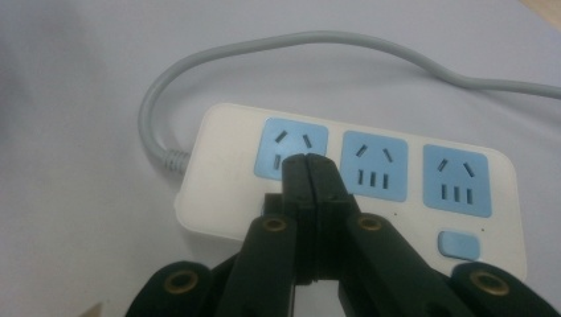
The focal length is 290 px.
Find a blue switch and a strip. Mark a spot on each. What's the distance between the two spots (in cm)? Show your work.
Blue switch: at (458, 243), depth ≈ 13.3 cm
Strip: at (371, 204), depth ≈ 14.1 cm
Gap across the image ≈ 4.3 cm
Depth gap = 14.1 − 13.3 = 0.8 cm
Straight-line distance = √(gap across the image² + depth gap²) = √(4.3² + 0.8²) = 4.4 cm
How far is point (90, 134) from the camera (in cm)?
18.1
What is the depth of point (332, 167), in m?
0.106
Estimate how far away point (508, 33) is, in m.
0.225
